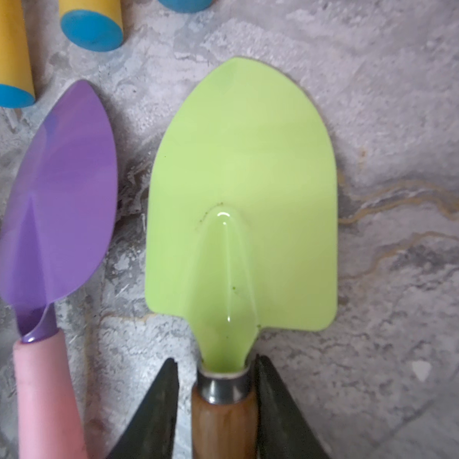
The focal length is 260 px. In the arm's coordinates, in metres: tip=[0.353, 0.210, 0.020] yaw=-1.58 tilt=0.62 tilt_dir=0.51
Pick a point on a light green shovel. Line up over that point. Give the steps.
Light green shovel: at (242, 249)
Spot straight below the gripper: (220, 372)
Error right in the image ≈ 0.011 m
Error up in the image ≈ 0.042 m
Image right, in the arm's axes = (cos(yaw), sin(yaw)) = (cos(-1.58), sin(-1.58)) = (-0.009, -1.000)
Image up, in the arm's axes = (-sin(yaw), cos(yaw)) = (1.000, -0.009)
Move = error right * image right + error up * image up = 0.011 * (-0.009, -1.000) + 0.042 * (1.000, -0.009) = (0.042, -0.011) m
Goal = tip + move = (0.353, 0.210) + (0.042, -0.011) = (0.395, 0.199) m
Length of the move = sqrt(0.042^2 + (-0.011)^2) = 0.043 m
Lined up before moving (within 0.02 m)? 0.043 >= 0.02, so no
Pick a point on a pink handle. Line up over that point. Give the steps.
Pink handle: at (51, 429)
Spot straight below the gripper: (220, 372)
Error right in the image ≈ -0.063 m
Error up in the image ≈ -0.024 m
Image right, in the arm's axes = (cos(yaw), sin(yaw)) = (cos(-1.58), sin(-1.58)) = (-0.009, -1.000)
Image up, in the arm's axes = (-sin(yaw), cos(yaw)) = (1.000, -0.009)
Move = error right * image right + error up * image up = -0.063 * (-0.009, -1.000) + (-0.024) * (1.000, -0.009) = (-0.023, 0.063) m
Goal = tip + move = (0.353, 0.210) + (-0.023, 0.063) = (0.330, 0.273) m
Length of the move = sqrt((-0.023)^2 + 0.063^2) = 0.067 m
Lined up before moving (within 0.02 m)? 0.067 >= 0.02, so no
